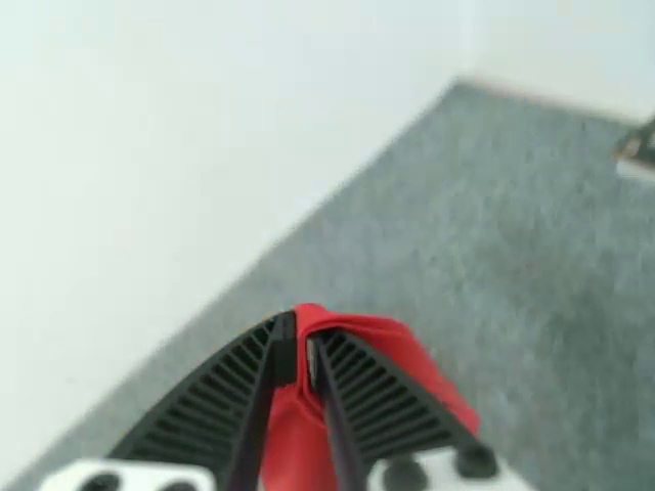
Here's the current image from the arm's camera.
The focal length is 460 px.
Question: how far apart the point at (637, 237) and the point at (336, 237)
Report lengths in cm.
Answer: Just about 30.9 centimeters.

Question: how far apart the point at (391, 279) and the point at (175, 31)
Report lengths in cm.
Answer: Just about 31.0 centimeters.

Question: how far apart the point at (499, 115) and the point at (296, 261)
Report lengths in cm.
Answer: Just about 34.6 centimeters.

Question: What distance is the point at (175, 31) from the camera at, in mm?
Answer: Roughly 395 millimeters from the viewpoint.

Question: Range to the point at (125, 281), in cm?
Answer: The point at (125, 281) sits about 47.0 centimeters away.

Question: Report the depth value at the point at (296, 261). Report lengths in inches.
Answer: Looks like 21.5 inches.

